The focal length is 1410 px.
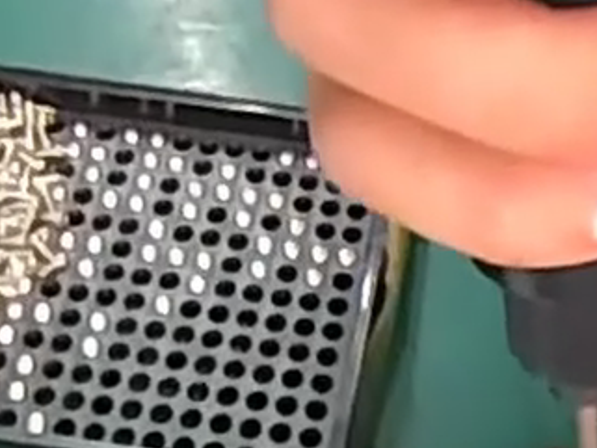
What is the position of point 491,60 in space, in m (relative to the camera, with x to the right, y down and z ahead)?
(0.020, -0.017, 0.147)

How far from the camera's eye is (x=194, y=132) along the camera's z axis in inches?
12.88

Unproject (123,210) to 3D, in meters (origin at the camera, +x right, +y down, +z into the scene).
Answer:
(-0.039, -0.003, 0.316)

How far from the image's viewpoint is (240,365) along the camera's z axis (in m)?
0.29

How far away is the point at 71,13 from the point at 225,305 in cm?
10.5

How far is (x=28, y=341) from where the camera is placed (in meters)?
0.30

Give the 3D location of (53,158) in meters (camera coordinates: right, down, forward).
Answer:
(-0.055, -0.015, 0.323)

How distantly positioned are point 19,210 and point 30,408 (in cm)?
4.7

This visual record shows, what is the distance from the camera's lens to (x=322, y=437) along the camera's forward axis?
0.28 m

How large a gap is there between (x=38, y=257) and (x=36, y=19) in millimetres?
82

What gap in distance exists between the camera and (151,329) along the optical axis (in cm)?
29.8

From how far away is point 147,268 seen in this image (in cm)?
30.7

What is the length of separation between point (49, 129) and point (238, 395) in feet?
0.27

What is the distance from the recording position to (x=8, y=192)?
31.5cm

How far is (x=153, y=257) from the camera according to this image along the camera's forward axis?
308 millimetres

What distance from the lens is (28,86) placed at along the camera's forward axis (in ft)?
1.08

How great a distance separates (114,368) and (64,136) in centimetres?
6.2

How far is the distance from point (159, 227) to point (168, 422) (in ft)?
0.15
